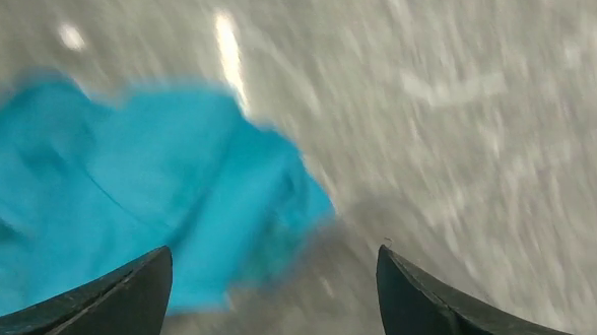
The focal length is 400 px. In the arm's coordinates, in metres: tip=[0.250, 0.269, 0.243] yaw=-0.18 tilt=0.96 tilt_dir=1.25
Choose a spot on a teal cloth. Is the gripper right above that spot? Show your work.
Teal cloth: at (73, 184)
Spot straight below the gripper: (238, 247)
Offset right in the picture ≈ -0.126 m
Offset up in the picture ≈ 0.048 m
Picture right, in the arm's axes = (cos(yaw), sin(yaw)) = (cos(-0.18), sin(-0.18)) = (0.984, -0.179)
Picture up, in the arm's axes = (-sin(yaw), cos(yaw)) = (0.179, 0.984)
Move = offset right × picture right + offset up × picture up = -0.126 × (0.984, -0.179) + 0.048 × (0.179, 0.984) = (-0.115, 0.070) m
Target = tip + move = (0.250, 0.269) + (-0.115, 0.070) = (0.135, 0.339) m
Distance to move = √((-0.115)² + 0.070²) = 0.135 m
Lined up (within 0.02 m)? 0.135 ≥ 0.02, so no
